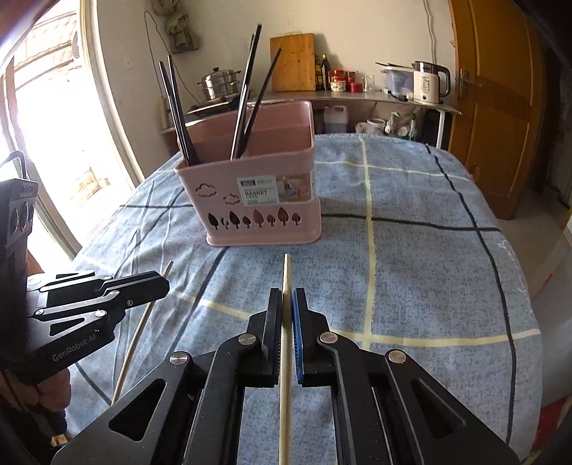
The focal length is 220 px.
The distance between the camera and pixel x=325, y=269 comes out to 21.6 centimetres.
Between pixel x=322, y=299 and pixel x=183, y=96, the nearer to the camera turns out to be pixel x=322, y=299.
The estimated distance from pixel x=280, y=166 to pixel x=340, y=129 is 133.2 centimetres.
